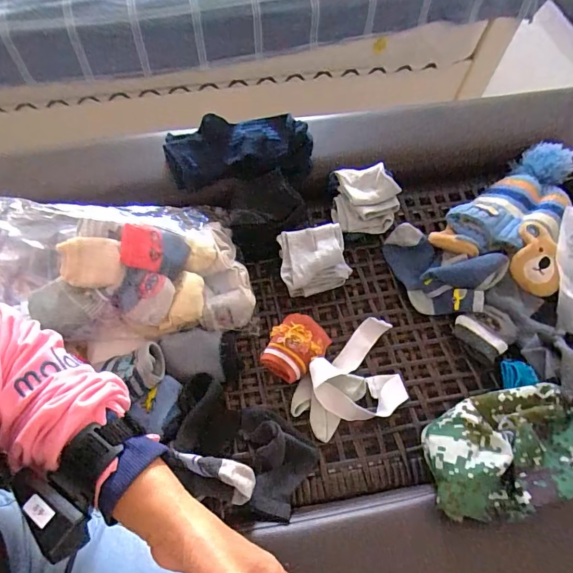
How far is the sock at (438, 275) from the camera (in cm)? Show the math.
Endpoints: (382, 244), (499, 281)
True span ≈ 19.0 cm
Span in pixels = √((499 − 382)² + (281 − 244)²) = 123 px
Focal length ≈ 410 px
Distance = focal length × true span / span in pixels = 410 × 19.0 / 123 = 63.3 cm
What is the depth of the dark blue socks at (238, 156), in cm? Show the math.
Endpoints: (164, 156), (313, 141)
True span ≈ 24.3 cm
Span in pixels = √((313 − 164)² + (156 − 141)²) = 150 px
Distance = focal length × true span / span in pixels = 410 × 24.3 / 150 = 66.4 cm
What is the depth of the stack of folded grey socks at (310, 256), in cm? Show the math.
Endpoints: (280, 268), (343, 252)
True span ≈ 10.1 cm
Span in pixels = √((343 − 280)² + (268 − 252)²) = 65 px
Distance = focal length × true span / span in pixels = 410 × 10.1 / 65 = 63.7 cm
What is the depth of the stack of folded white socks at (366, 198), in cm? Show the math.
Endpoints: (378, 162), (378, 234)
True span ≈ 11.7 cm
Span in pixels = 234 − 162 = 72 px
Distance = focal length × true span / span in pixels = 410 × 11.7 / 72 = 66.6 cm
